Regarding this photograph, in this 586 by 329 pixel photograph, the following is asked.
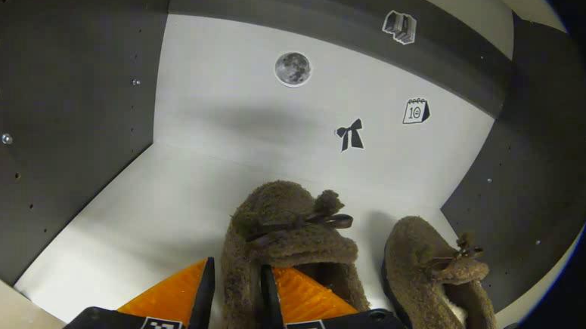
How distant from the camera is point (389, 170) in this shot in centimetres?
33.1

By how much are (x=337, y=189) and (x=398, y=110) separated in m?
0.15

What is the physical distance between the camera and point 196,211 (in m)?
0.22

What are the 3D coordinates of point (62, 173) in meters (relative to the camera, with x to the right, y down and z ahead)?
(-0.173, 0.009, 0.121)

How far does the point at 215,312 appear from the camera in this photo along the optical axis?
131mm

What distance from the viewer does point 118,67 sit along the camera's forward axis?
15.8cm

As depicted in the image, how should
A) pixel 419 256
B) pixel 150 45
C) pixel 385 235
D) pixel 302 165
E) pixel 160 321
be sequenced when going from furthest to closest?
1. pixel 302 165
2. pixel 385 235
3. pixel 150 45
4. pixel 419 256
5. pixel 160 321

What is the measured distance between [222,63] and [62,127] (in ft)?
0.62

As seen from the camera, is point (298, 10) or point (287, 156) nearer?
point (298, 10)

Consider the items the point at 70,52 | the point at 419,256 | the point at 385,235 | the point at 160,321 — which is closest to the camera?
the point at 160,321

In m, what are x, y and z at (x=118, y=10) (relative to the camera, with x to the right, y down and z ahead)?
(-0.132, -0.144, 0.116)

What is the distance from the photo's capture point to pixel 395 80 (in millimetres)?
253

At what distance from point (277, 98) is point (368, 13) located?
0.520 feet

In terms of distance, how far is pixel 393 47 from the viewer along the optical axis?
229 mm

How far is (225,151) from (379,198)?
0.24 meters

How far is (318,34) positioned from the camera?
0.23 metres

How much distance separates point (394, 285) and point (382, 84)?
0.24 metres

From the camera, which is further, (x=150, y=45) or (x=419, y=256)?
(x=150, y=45)

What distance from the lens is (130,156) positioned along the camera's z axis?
24.0 centimetres

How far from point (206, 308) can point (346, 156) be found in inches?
10.68

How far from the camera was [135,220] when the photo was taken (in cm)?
17.9

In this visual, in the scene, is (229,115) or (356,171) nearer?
(229,115)

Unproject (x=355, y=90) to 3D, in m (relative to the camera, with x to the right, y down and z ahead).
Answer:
(0.076, -0.096, 0.263)
